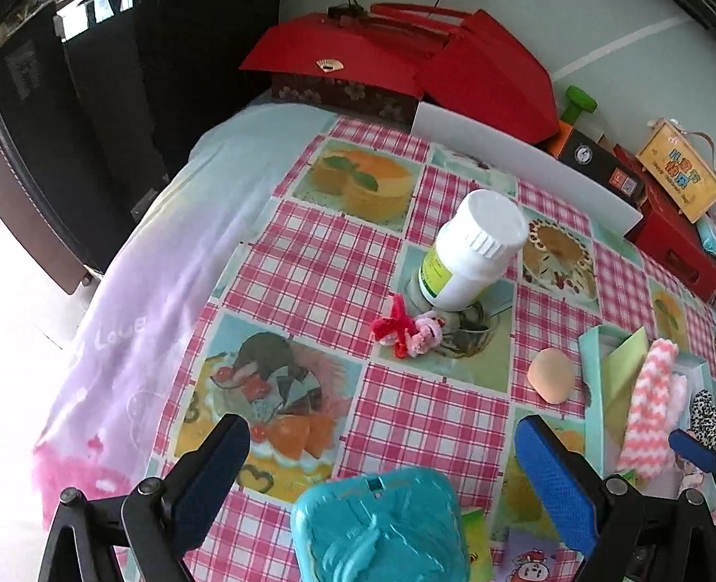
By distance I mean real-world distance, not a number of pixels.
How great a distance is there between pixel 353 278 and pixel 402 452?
5.68 inches

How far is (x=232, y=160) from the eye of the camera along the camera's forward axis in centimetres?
32.5

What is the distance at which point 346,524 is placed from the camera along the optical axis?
0.372 feet

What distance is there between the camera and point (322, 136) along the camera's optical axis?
1.190 ft

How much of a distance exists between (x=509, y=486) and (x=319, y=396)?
0.167 m

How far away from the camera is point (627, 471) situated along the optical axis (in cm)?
19.3

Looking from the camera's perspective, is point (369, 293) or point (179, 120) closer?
point (369, 293)

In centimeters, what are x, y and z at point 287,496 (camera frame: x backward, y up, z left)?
(-18.5, -13.7, 5.1)

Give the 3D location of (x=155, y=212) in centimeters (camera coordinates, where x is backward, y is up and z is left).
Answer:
(-28.1, 8.5, 20.8)

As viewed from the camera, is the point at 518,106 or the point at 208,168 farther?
the point at 518,106

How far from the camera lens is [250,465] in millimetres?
190

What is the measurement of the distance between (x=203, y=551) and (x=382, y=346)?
21.1 centimetres

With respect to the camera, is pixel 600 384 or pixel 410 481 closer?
pixel 410 481

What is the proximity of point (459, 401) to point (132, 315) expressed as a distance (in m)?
0.279

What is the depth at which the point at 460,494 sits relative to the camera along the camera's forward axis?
197 mm

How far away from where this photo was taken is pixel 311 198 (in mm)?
309

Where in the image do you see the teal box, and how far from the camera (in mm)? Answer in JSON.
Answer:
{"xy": [379, 547], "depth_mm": 108}

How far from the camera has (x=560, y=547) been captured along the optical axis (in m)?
0.172
